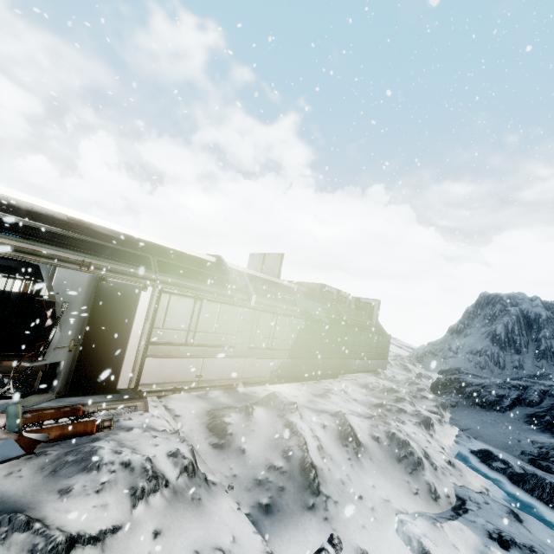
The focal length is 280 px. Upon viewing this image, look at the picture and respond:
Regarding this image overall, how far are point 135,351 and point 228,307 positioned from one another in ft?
9.90

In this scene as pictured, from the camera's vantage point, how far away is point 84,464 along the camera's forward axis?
4.02 meters

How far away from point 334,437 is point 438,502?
2.70 metres

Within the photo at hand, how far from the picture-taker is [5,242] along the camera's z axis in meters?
5.64

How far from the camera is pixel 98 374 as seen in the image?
21.9ft

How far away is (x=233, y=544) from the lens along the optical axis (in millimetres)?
4129

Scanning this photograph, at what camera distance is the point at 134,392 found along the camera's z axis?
277 inches

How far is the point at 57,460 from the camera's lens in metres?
4.18

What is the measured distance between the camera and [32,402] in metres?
5.30

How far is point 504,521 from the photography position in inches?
252

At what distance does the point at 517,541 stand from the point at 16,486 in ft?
29.3

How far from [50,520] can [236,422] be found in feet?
13.5

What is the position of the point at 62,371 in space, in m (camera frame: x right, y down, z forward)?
(-4.56, 2.02, 5.90)

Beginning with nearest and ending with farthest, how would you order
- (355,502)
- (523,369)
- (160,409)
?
(355,502)
(160,409)
(523,369)

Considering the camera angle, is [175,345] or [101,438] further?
[175,345]

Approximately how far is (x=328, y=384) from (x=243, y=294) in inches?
254

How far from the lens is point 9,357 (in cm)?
888

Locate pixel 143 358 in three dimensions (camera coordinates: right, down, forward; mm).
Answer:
(-3585, 2193, 7426)

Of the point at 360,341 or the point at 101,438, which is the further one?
the point at 360,341

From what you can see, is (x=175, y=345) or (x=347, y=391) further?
(x=347, y=391)

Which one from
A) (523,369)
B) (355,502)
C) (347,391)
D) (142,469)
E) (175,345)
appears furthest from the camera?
(523,369)

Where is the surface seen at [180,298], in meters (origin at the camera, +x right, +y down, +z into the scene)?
(-2.77, 0.61, 7.96)

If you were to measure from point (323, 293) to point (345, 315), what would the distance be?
2597 millimetres
